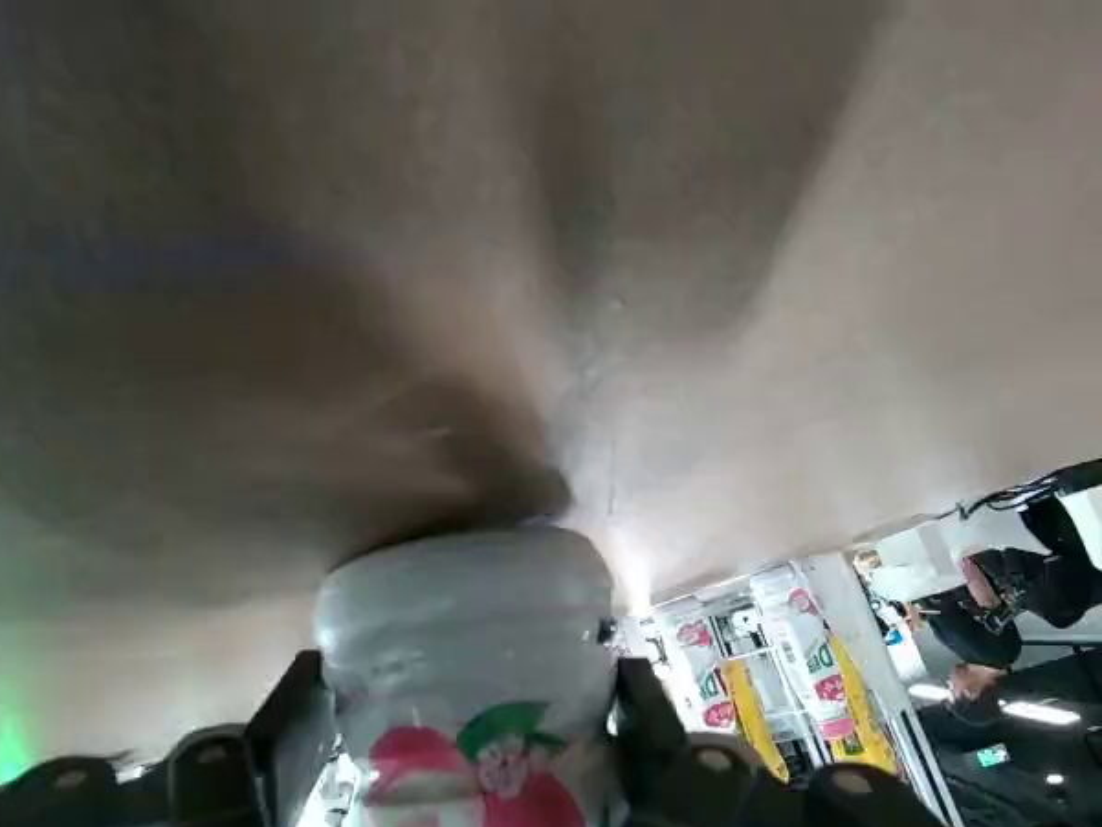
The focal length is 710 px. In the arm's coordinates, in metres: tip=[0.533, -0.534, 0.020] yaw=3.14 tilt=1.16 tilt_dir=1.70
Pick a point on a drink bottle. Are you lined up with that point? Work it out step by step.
Drink bottle: pixel (472, 734)
Where the gripper would land if lowered vertically: (447, 559)
Error right in the picture ≈ 0.000 m
Error up in the picture ≈ 0.047 m (measured parallel to the ground, though from here the point appears below the landing spot)
Picture right, in the arm's axes = (cos(yaw), sin(yaw)) = (cos(3.14), sin(3.14)) = (-1.000, 0.002)
Picture up, in the arm's axes = (-sin(yaw), cos(yaw)) = (-0.002, -1.000)
Move = error right × picture right + error up × picture up = 0.000 × (-1.000, 0.002) + 0.047 × (-0.002, -1.000) = (0.000, -0.047) m
New position = tip + move = (0.533, -0.534) + (0.000, -0.047) = (0.533, -0.581) m
Length of the move = √(0.000² + (-0.047)²) = 0.047 m
Lined up (within 0.02 m)? 0.047 ≥ 0.02, so no
